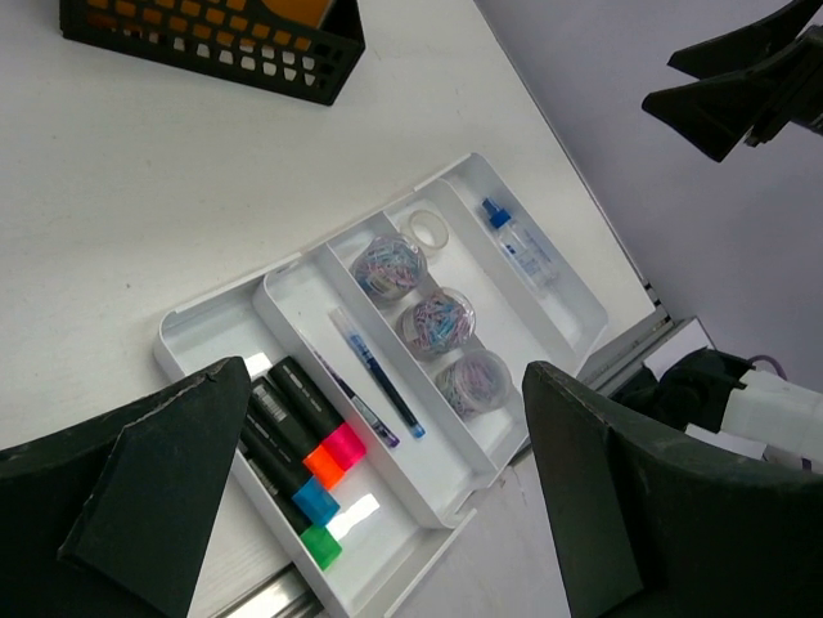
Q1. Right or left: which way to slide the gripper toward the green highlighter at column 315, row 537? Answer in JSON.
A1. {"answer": "left"}

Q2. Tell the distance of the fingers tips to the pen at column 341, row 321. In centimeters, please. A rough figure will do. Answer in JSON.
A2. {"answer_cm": 32}

